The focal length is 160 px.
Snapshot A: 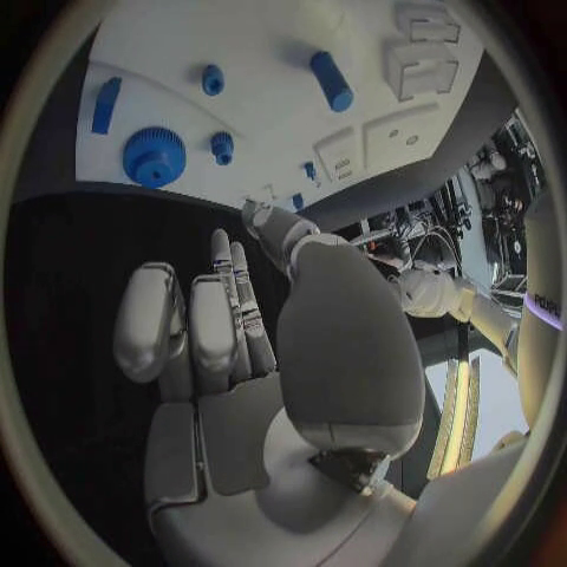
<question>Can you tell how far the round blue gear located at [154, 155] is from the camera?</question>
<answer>9.3cm</answer>
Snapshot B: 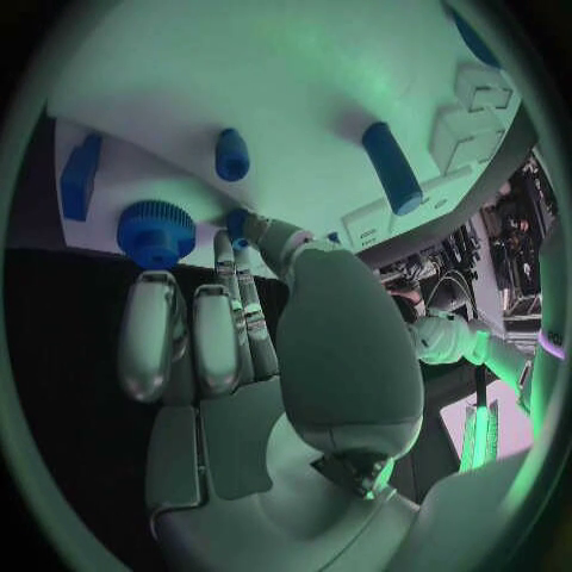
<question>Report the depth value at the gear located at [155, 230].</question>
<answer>8.5cm</answer>
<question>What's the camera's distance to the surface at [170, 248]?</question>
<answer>9.5cm</answer>
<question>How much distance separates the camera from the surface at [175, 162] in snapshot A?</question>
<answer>11.2cm</answer>
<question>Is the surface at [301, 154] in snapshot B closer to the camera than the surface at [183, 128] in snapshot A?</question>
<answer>yep</answer>
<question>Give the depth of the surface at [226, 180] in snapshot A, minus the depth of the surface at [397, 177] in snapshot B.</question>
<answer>13.4cm</answer>
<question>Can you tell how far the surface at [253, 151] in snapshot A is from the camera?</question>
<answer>15.7cm</answer>
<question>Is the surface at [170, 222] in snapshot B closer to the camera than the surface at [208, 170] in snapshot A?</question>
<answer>yep</answer>
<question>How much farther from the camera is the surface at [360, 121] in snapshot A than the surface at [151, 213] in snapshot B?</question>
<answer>5.7cm</answer>
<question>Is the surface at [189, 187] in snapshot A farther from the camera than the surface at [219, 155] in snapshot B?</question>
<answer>yep</answer>
